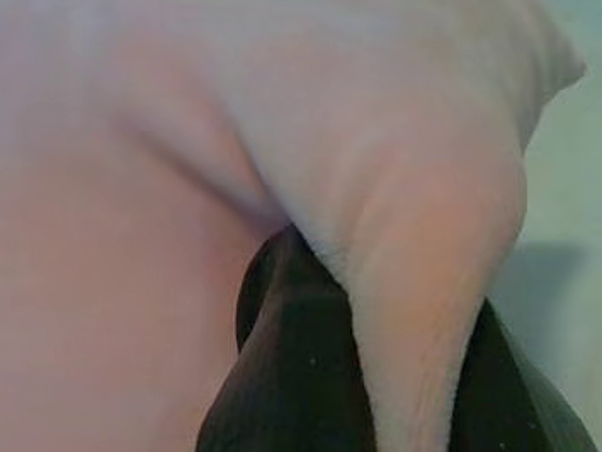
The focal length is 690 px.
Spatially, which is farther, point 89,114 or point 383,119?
point 89,114

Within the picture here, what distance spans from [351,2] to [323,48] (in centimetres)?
2.0

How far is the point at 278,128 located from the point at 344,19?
2.6cm

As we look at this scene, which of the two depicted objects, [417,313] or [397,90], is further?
[397,90]

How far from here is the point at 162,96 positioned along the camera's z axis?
113 mm

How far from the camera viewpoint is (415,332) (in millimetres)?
63

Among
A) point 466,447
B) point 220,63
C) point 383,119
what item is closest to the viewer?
point 466,447

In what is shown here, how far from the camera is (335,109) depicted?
0.086m

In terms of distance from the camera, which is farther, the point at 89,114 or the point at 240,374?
the point at 89,114

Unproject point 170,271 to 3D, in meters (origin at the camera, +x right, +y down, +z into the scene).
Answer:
(-0.020, 0.007, 0.109)

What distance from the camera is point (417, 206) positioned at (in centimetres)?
7.0

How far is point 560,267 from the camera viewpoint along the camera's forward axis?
1.391ft

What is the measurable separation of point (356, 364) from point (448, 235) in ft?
0.053

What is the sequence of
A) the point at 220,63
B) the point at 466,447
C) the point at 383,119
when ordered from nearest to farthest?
the point at 466,447, the point at 383,119, the point at 220,63

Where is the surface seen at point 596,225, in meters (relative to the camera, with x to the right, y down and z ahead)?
(0.194, 0.000, 0.455)

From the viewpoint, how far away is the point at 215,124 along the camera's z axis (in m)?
0.104

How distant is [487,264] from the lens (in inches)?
2.77

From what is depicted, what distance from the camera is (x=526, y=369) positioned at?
0.064 metres

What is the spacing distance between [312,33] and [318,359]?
58 millimetres

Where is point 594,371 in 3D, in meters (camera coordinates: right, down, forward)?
(0.146, 0.073, 0.347)

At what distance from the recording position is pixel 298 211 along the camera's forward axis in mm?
79
